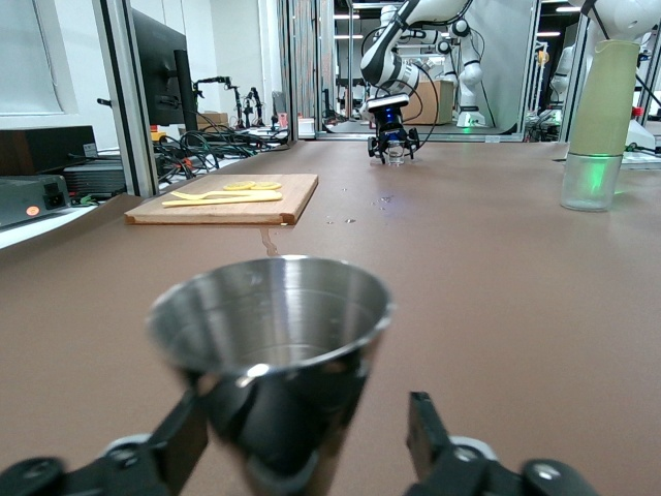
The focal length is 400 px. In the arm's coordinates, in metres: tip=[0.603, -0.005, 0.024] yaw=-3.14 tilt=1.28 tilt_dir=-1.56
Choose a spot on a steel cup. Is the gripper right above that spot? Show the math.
Steel cup: pixel (271, 341)
Going straight down, the gripper lands at: (308, 403)
Gap right in the image ≈ -0.014 m
Gap up in the image ≈ 0.007 m
Image right, in the arm's axes = (cos(yaw), sin(yaw)) = (cos(-3.14), sin(-3.14)) = (-1.000, -0.002)
Image up, in the arm's axes = (-sin(yaw), cos(yaw)) = (0.002, -1.000)
Move = gap right × image right + gap up × image up = -0.014 × (-1.000, -0.002) + 0.007 × (0.002, -1.000) = (0.014, -0.007) m
Goal = tip + move = (0.603, -0.005) + (0.014, -0.007) = (0.617, -0.012) m
Length of the move = √(0.014² + (-0.007)²) = 0.016 m
Lined up (within 0.02 m)? 0.016 < 0.02, so yes
